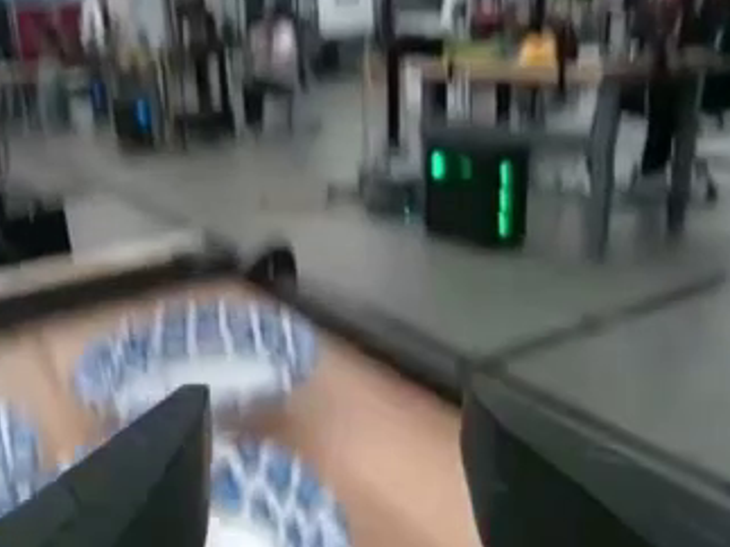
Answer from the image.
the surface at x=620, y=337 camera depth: 313.9 centimetres
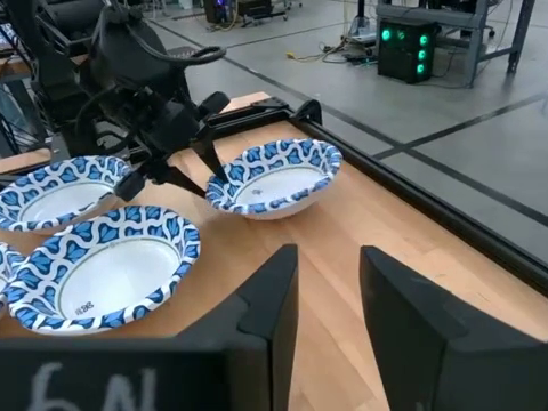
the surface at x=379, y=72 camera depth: 423.7 centimetres
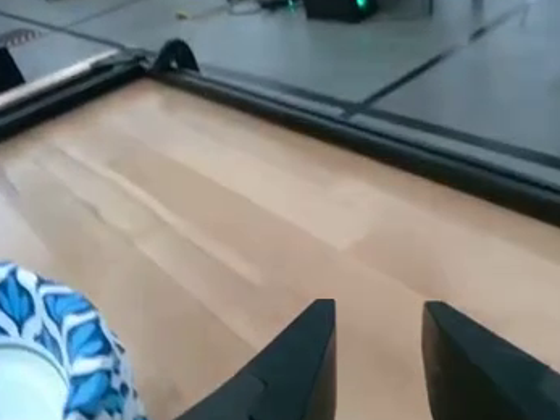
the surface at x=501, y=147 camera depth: 219.9 centimetres
